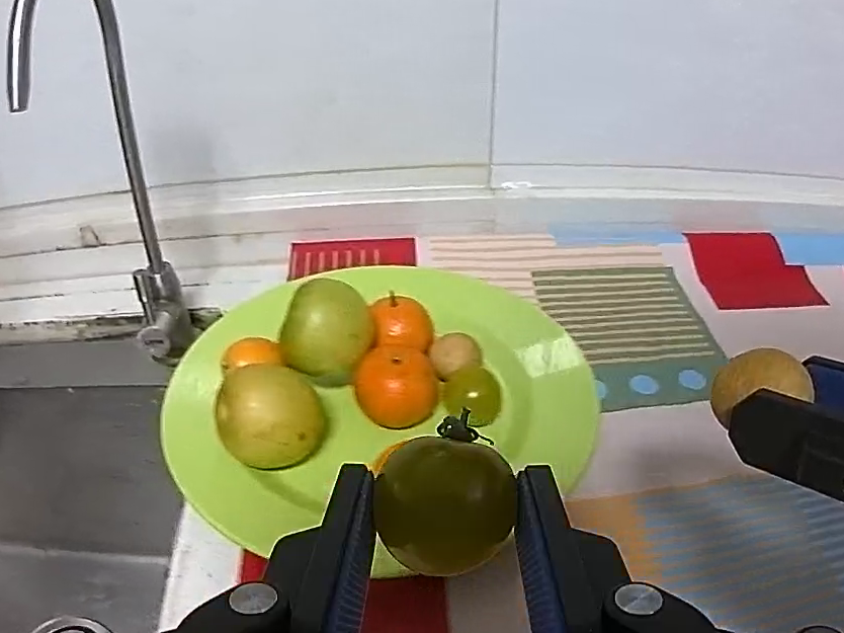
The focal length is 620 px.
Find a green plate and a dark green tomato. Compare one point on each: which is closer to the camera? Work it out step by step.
Green plate: pixel (553, 386), depth ≈ 31.4 cm
Dark green tomato: pixel (445, 506), depth ≈ 10.9 cm
Compare the depths: 10.9 < 31.4
Closer: dark green tomato
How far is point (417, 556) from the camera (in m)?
0.112
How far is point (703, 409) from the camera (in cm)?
31.9
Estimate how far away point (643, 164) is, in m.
0.442
